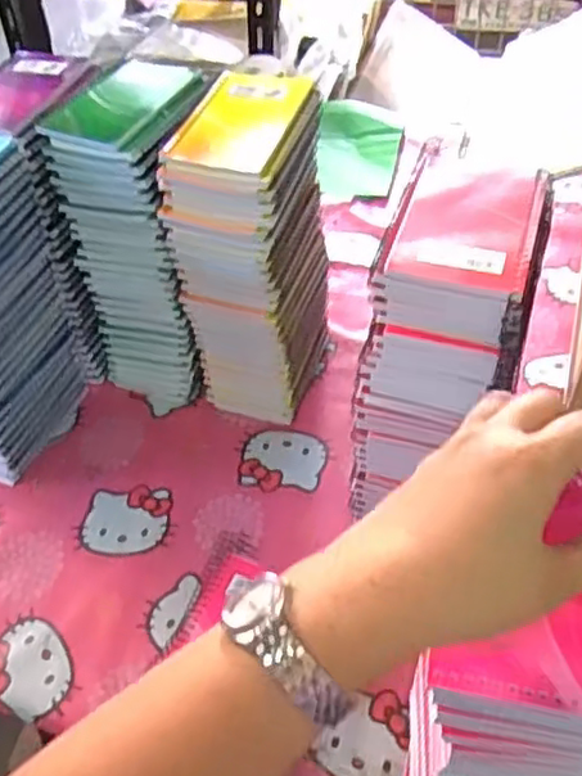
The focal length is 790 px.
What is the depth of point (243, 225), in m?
0.670
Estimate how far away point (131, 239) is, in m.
0.684
